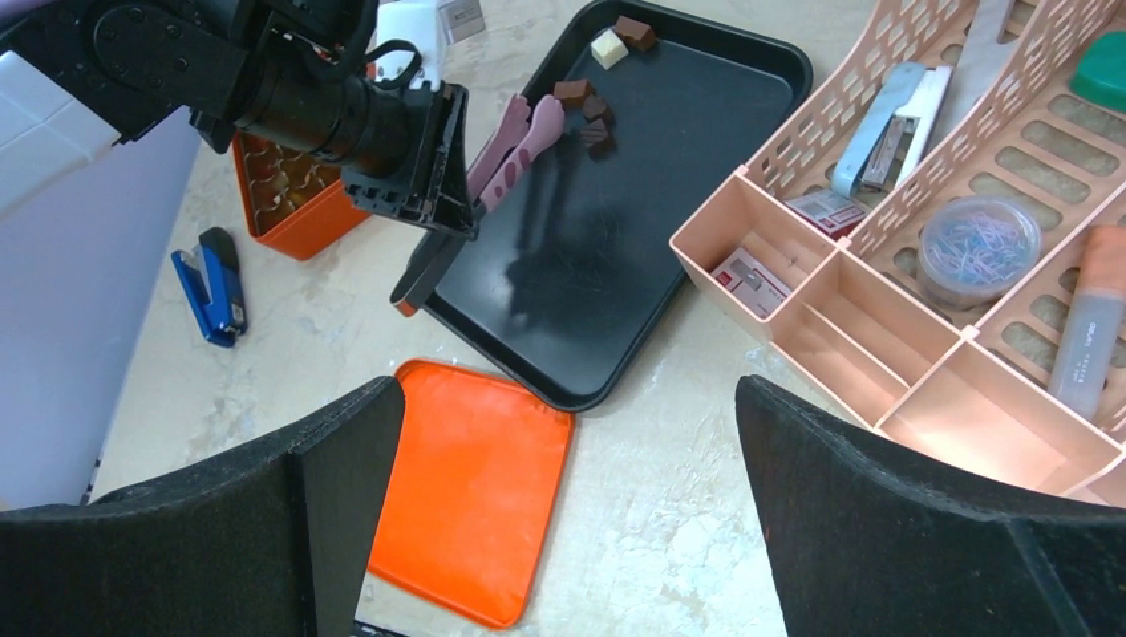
1. With the camera held level facing north, which way from centre lies the blue stapler, east or west?
west
2. If objects were handed over in order from the top of the image to the bottom, which of the blue stapler or the orange lid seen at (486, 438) would be handed over first?
the blue stapler
3. Suppose the blue stapler stays put and the orange lid gets nudged away from it. Seen from the camera, does the orange lid slide right or left?
right
